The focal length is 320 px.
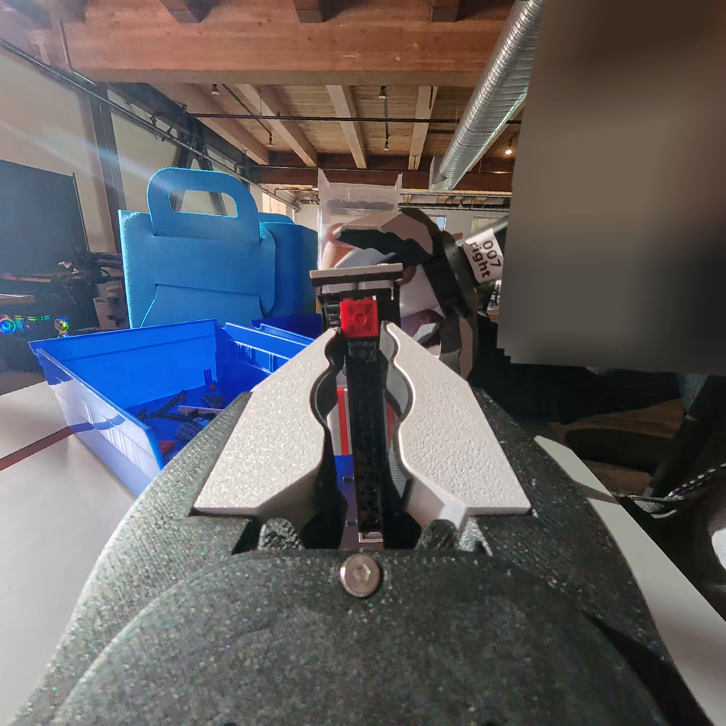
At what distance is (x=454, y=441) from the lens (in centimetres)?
7.9

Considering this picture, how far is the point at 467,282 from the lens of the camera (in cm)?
26.4

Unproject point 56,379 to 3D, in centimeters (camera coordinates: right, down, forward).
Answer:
(-30.1, 1.6, 30.7)

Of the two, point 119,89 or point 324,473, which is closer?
point 324,473

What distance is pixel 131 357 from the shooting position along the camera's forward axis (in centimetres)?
40.6

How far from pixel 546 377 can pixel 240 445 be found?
1.325 ft

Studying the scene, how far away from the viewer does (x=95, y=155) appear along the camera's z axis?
3890 mm

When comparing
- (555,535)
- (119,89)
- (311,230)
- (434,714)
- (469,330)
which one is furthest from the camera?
(119,89)

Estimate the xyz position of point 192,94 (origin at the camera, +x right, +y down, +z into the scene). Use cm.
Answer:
(-246.2, -387.6, 451.5)

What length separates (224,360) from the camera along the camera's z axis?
19.28 inches

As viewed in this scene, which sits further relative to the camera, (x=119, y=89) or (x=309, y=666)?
(x=119, y=89)

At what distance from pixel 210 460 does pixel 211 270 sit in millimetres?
546

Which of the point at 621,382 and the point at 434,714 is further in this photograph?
the point at 621,382

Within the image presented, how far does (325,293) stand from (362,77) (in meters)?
4.15

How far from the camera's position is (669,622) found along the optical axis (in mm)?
203

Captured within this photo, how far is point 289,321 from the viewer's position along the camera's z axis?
0.56 meters

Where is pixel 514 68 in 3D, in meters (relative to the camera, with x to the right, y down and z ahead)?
(1.149, -2.250, 2.418)

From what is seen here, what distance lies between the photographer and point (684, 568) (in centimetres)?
27.3

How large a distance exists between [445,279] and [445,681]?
23.5 cm

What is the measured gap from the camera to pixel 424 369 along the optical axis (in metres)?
0.10

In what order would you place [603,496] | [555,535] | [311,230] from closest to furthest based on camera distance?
[555,535], [603,496], [311,230]

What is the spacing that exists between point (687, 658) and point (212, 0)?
4.82 m
